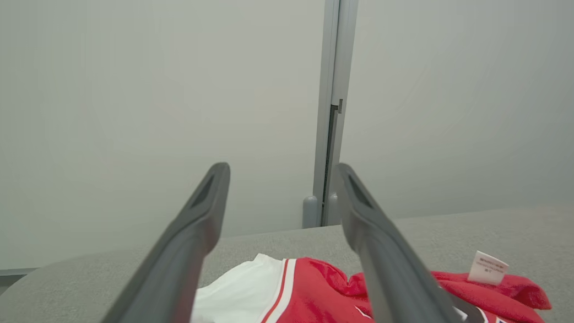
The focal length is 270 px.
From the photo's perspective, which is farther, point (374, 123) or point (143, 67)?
point (374, 123)

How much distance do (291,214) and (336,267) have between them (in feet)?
1.328

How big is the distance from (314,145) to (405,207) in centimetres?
35.9

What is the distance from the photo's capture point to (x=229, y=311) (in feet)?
0.895

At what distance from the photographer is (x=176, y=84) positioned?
0.565 metres

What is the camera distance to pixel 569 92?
0.694 meters

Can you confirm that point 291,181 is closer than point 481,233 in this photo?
No

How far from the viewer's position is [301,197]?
74.0cm

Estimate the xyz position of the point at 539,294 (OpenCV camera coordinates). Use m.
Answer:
(0.235, 0.124, 0.243)

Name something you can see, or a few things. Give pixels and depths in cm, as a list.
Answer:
- garment (317,315): 26.1 cm

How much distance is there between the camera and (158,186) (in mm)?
663

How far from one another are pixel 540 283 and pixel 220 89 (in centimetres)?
61.2

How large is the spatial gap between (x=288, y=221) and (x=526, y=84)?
721 mm

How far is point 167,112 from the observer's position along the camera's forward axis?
58.8 centimetres

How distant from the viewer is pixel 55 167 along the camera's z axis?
606 millimetres

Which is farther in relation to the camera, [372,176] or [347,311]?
[372,176]

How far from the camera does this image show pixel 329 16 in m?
0.549

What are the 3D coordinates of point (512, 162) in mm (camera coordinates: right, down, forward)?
(663, 5, 779)
